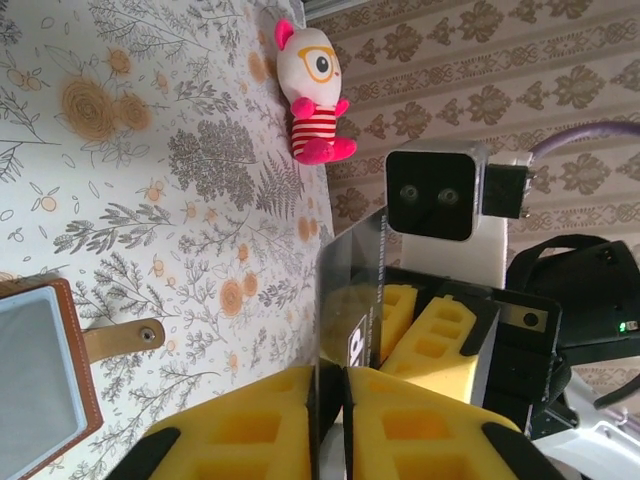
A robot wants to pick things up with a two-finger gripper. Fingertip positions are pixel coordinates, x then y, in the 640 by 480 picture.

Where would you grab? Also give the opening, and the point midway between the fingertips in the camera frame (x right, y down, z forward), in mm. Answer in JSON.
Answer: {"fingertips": [[129, 309], [138, 362]], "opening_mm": 41, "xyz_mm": [-142, 71, 289]}

